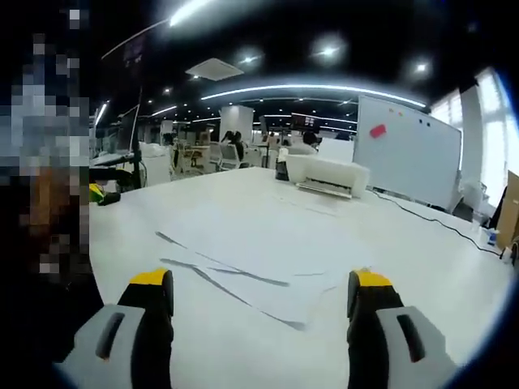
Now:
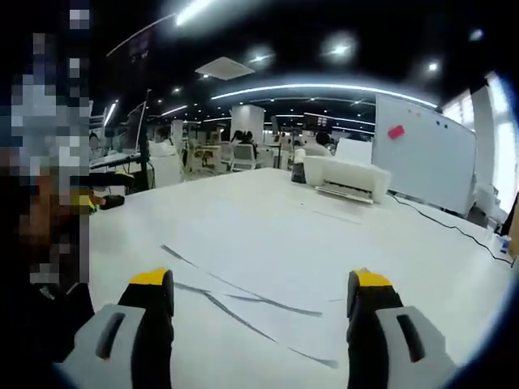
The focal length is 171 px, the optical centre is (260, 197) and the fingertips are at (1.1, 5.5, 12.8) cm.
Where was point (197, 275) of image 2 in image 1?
[186, 253]
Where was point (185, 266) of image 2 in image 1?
[176, 247]
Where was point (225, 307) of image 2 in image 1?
[211, 278]
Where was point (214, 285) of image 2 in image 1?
[201, 261]
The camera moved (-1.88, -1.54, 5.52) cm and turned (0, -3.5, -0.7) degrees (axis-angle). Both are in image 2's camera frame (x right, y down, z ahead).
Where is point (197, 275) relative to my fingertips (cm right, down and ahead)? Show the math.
Match in image 1: (186, 253)
Lens distortion: too large to triangulate
Depth: about 22.4 cm
Right of the camera: about -9.4 cm
Down from the camera: about 11.7 cm
From the fingertips = (right, down, depth) - fingertips = (-9.4, 11.7, 22.4) - (1.1, 5.5, 12.8) = (-10.5, 6.2, 9.6) cm
If I closed now, would that point be between the fingertips? no
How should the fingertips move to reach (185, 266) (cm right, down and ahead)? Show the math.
Match in image 1: (176, 247)
Lens distortion: too large to triangulate
Depth: about 23.8 cm
Right of the camera: about -12.0 cm
Down from the camera: about 11.1 cm
From the fingertips = (right, down, depth) - fingertips = (-12.0, 11.1, 23.8) - (1.1, 5.5, 12.8) = (-13.1, 5.6, 11.0) cm
If I closed now, would that point be between the fingertips? no
